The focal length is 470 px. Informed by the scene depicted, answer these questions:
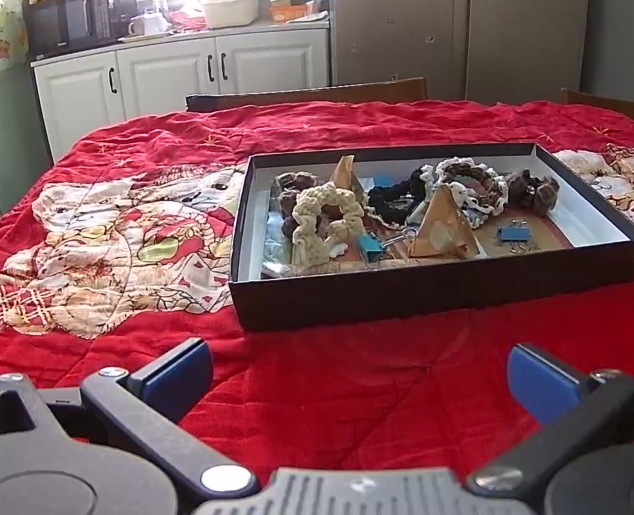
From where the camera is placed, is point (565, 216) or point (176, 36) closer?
point (565, 216)

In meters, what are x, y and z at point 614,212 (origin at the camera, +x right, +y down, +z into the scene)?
(0.258, -0.037, 0.348)

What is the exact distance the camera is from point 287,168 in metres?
0.477

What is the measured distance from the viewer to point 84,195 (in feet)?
1.681

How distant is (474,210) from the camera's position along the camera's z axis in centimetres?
39.5

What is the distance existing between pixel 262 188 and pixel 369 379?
10.22 inches

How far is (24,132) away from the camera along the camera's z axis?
191.3 cm

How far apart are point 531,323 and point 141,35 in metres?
2.038

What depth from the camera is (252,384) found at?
27.4 cm

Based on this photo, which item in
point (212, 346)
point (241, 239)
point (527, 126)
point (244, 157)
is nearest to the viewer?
point (212, 346)

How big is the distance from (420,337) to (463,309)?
0.136 ft

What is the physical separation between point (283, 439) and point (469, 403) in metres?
0.106

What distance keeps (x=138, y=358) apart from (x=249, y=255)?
12.6 cm

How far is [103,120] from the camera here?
189.1 cm

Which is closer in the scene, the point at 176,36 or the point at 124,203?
the point at 124,203

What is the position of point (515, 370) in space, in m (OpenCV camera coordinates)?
(0.056, 0.033, 0.122)

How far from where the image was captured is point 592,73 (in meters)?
1.434

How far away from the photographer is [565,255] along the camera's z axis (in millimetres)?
299

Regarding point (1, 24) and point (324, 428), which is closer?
point (324, 428)

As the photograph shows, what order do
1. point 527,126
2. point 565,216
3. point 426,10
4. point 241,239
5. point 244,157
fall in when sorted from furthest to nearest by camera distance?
point 426,10, point 527,126, point 244,157, point 565,216, point 241,239

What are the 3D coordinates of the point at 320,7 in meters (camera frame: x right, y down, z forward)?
(-0.004, -1.062, 1.792)

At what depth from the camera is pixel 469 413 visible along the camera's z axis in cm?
24.3

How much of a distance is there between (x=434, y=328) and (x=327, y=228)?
144 millimetres
